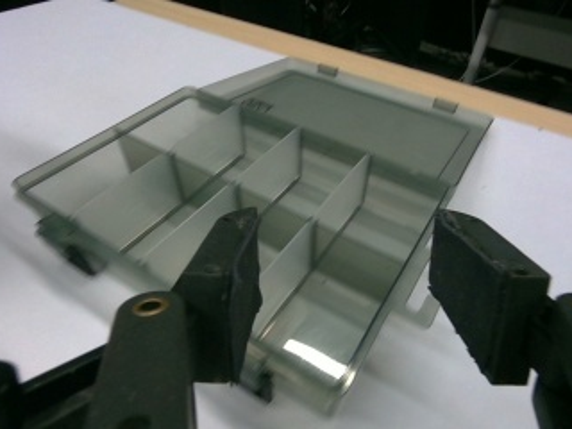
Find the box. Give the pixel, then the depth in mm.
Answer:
(292, 222), 200 mm

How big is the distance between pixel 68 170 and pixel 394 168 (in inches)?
7.36

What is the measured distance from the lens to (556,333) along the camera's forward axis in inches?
2.43

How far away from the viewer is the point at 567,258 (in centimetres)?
22.0

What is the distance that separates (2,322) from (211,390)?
4.41 inches

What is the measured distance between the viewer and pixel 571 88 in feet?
5.40

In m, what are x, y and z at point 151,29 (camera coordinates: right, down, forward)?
(-0.157, -0.216, 0.463)

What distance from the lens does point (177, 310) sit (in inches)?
2.62

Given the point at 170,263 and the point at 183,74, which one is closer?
the point at 170,263

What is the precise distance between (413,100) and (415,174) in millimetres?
153

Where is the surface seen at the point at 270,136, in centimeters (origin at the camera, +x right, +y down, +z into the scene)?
(-1.0, -5.3, 26.6)

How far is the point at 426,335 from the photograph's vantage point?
7.46 inches

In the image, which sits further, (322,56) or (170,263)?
(322,56)

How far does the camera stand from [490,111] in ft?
1.25

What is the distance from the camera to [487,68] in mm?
1669

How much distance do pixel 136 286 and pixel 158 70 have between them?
262 millimetres

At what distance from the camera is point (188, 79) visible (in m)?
0.38

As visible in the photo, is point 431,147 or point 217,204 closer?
point 217,204
